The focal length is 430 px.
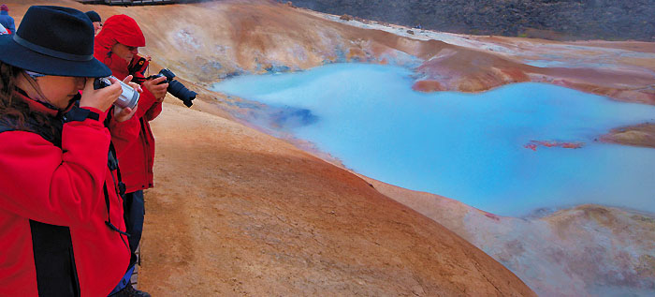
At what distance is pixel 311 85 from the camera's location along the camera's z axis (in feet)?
53.3

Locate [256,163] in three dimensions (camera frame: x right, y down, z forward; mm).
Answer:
(-938, 199, 5711)

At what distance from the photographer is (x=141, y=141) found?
8.04 ft

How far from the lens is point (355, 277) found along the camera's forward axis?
348 cm

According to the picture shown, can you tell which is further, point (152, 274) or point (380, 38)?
point (380, 38)

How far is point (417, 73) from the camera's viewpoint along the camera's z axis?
17859 mm

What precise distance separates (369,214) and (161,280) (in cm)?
263

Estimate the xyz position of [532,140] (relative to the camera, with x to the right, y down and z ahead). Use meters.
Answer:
(5.75, -0.24, 12.05)

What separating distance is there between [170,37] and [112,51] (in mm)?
14251

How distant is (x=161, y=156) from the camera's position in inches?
199

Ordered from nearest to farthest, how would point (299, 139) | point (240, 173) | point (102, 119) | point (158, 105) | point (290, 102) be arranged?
point (102, 119)
point (158, 105)
point (240, 173)
point (299, 139)
point (290, 102)

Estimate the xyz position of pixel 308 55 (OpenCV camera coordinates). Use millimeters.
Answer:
(-843, -4069, 18891)

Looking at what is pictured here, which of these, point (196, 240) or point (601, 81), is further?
point (601, 81)

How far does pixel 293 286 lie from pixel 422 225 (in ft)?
8.08

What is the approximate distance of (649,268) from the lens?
20.2 feet

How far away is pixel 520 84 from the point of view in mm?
15867

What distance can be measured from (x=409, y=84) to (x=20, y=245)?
622 inches

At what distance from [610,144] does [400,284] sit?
1019 cm

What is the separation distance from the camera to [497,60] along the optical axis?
57.2 ft

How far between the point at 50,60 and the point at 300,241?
272 cm

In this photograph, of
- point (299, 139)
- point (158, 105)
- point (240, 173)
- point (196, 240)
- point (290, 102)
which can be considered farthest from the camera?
point (290, 102)

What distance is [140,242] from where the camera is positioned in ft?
10.1

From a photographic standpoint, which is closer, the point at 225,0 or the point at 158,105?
the point at 158,105
